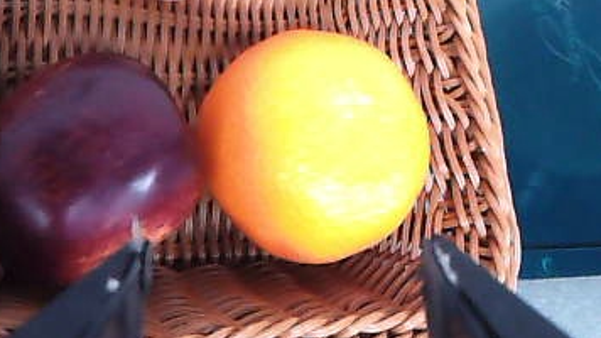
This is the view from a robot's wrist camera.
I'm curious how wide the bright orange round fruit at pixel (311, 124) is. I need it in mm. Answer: 73
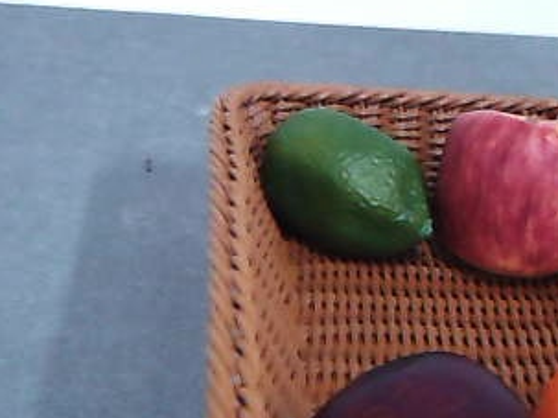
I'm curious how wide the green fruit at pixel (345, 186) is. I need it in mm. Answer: 57
